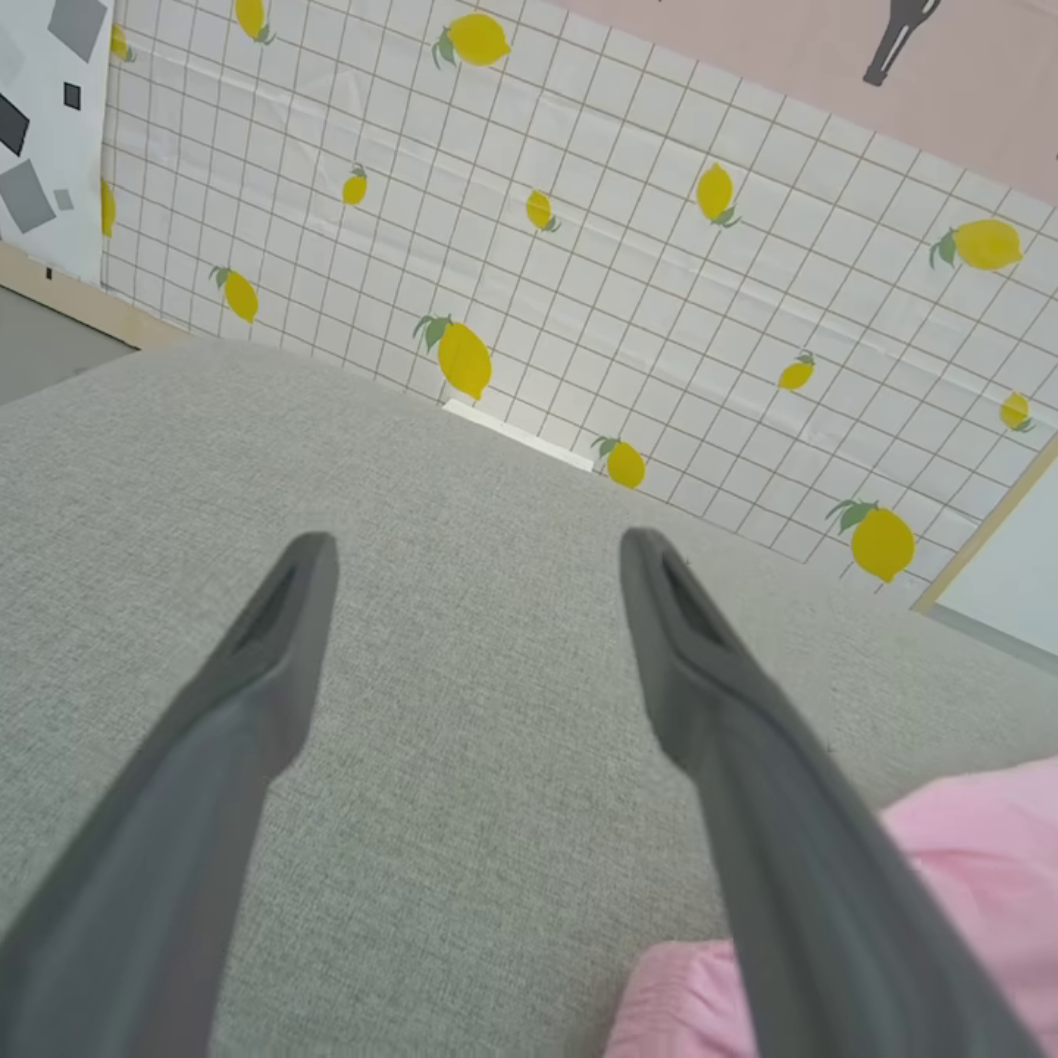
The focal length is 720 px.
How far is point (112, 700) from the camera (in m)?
0.224
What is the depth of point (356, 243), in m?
0.938
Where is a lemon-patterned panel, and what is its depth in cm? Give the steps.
Position in the image: (626, 250)
Edges: (111, 68), (1056, 429)
Size in the image = √((1056 - 111)² + (429 - 68)²) = 1012 px
Actual size ≈ 123.4 cm
Depth = focal length × actual size / size in the image = 720 × 123.4 / 1012 = 87.8 cm
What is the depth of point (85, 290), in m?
1.101
